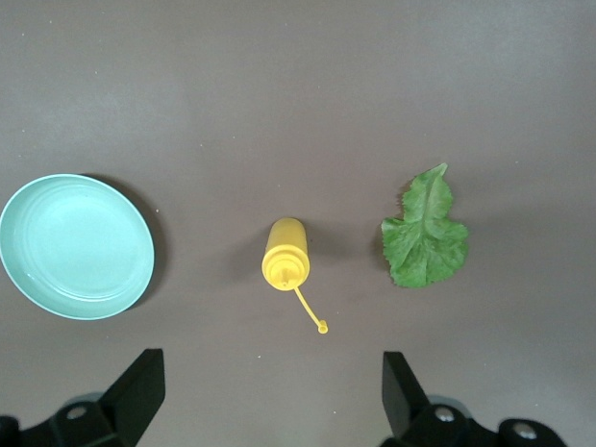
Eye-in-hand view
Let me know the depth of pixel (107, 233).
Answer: 49.4 cm
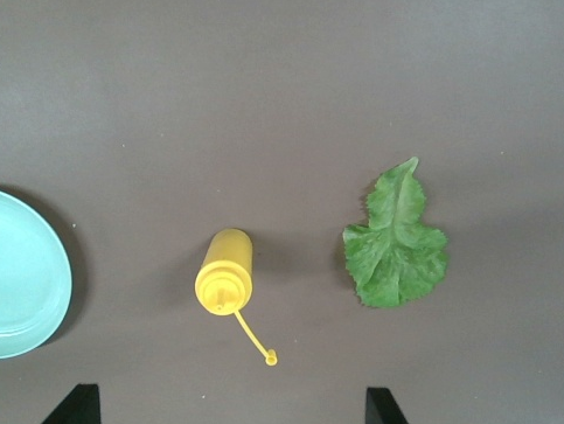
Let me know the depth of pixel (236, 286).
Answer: 35.9 cm
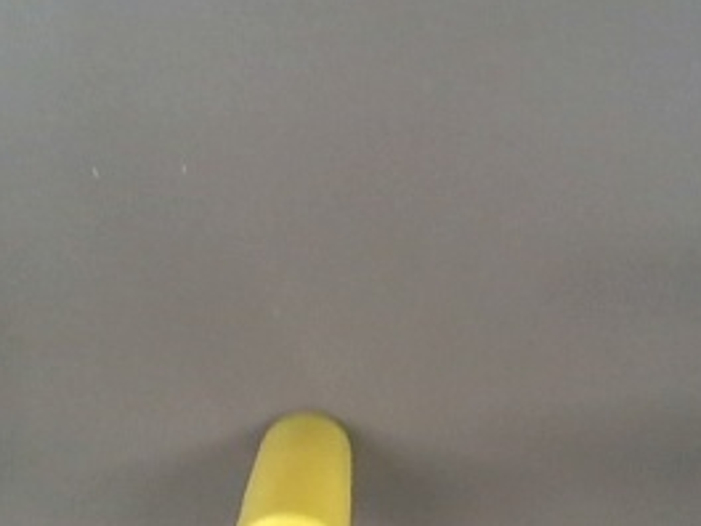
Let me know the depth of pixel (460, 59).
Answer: 48.8 cm
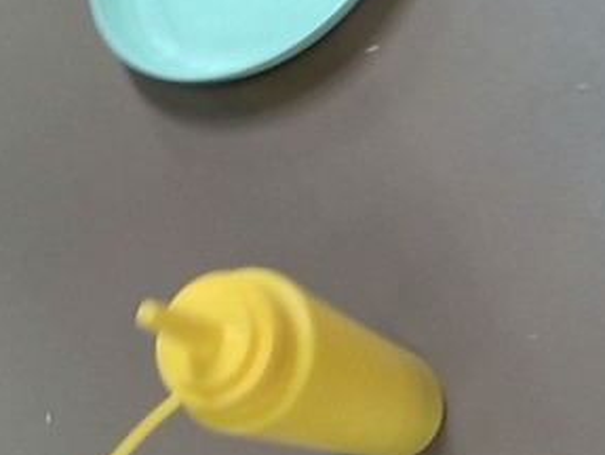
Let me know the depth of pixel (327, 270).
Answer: 38.2 cm
